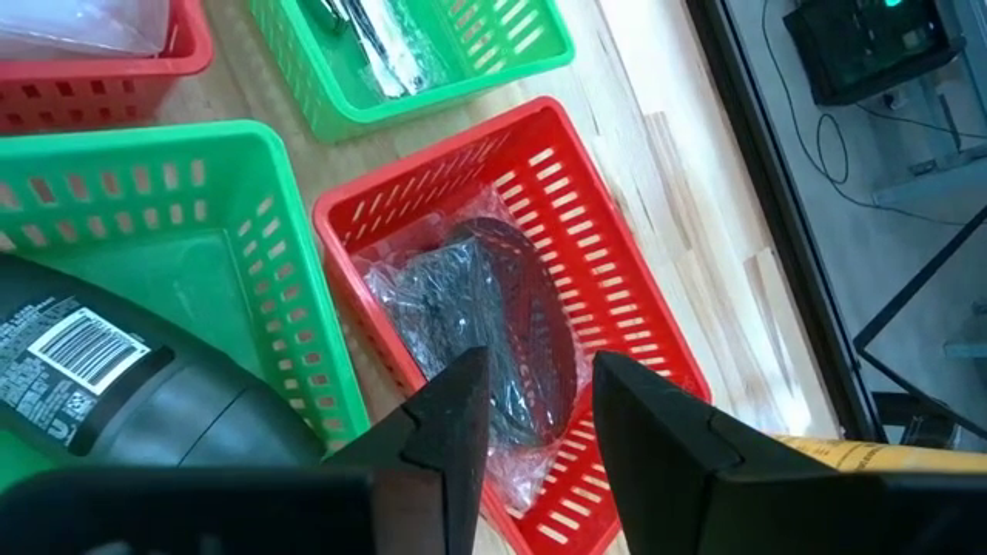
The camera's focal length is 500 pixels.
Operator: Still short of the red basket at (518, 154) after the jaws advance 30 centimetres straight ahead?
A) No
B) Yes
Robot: A
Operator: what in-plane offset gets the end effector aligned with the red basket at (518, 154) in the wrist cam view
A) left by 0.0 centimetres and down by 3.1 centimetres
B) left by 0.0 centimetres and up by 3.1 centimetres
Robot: B
